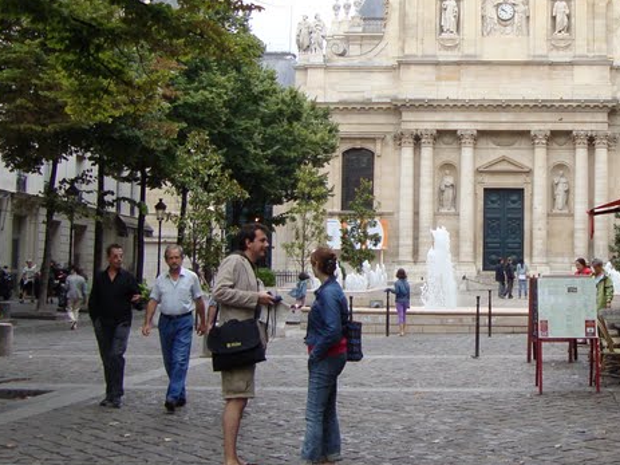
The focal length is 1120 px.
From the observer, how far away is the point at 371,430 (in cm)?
1113

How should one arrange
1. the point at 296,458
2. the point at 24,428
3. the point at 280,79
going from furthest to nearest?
the point at 280,79, the point at 24,428, the point at 296,458

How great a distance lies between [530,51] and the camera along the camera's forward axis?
181 feet

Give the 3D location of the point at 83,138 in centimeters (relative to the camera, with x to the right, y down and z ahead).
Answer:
(-600, -254, 3100)

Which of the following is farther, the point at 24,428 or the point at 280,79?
the point at 280,79

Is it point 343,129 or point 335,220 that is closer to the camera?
point 335,220

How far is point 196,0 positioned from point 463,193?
4184cm

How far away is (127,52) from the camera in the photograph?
18.8 m

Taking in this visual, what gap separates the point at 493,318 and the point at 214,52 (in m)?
16.0

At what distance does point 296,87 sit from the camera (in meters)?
51.9

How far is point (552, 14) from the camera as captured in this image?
5502cm

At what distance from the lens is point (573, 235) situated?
178 feet

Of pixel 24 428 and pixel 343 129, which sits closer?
pixel 24 428

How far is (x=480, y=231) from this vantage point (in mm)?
55747

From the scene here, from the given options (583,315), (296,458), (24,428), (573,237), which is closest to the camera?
(296,458)

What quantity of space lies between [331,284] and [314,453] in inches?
50.2

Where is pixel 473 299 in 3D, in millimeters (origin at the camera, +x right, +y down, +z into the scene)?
(6865, 2827, 47060)

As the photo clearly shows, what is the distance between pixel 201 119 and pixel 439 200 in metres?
16.5

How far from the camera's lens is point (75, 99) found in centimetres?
1635

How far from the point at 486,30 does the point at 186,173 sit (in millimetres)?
28548

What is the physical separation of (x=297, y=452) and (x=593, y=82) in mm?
47678

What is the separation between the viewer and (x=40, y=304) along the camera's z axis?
32.2 meters

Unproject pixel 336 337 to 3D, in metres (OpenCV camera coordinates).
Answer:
(0.21, 0.80, 8.76)
